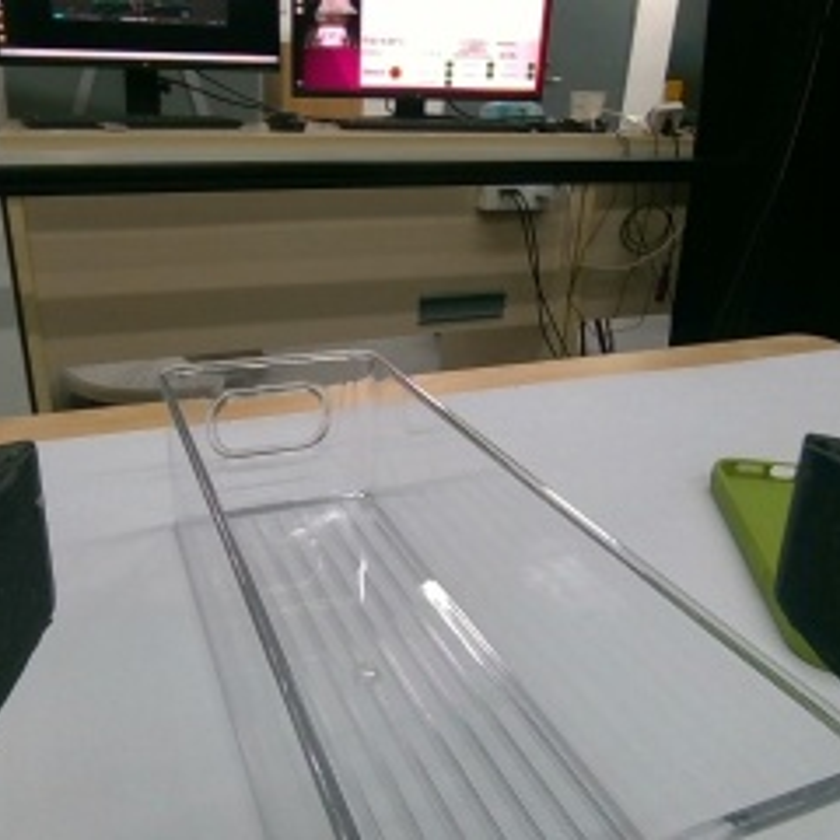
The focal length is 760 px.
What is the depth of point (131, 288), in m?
1.454
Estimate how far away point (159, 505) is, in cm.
36.5
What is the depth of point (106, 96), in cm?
196.0
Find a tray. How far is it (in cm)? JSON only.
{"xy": [484, 684], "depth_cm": 25.3}
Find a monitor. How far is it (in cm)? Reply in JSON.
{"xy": [407, 50], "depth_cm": 177.5}
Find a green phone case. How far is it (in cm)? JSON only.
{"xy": [750, 481], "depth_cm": 38.8}
